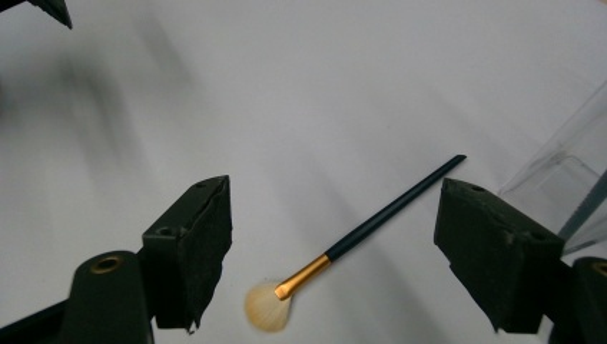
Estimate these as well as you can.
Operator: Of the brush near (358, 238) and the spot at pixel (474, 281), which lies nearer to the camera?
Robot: the spot at pixel (474, 281)
